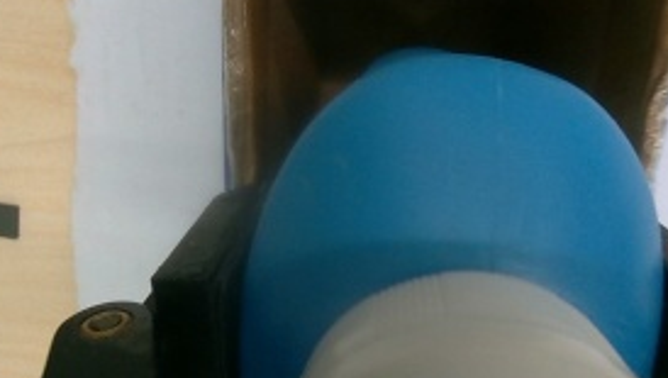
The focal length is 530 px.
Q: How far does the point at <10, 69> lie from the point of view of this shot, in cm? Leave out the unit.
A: 31.3
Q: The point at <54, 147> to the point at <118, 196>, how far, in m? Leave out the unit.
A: 0.051
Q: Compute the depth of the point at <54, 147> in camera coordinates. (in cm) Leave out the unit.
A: 32.0
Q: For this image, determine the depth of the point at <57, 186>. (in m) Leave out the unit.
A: 0.325
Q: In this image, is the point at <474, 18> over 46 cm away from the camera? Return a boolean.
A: False
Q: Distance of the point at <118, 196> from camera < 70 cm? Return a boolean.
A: True
